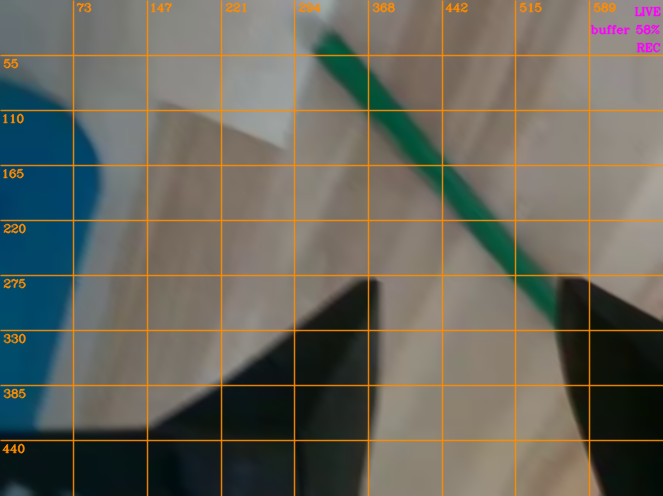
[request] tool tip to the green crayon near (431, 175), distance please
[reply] It's 5.3 cm.
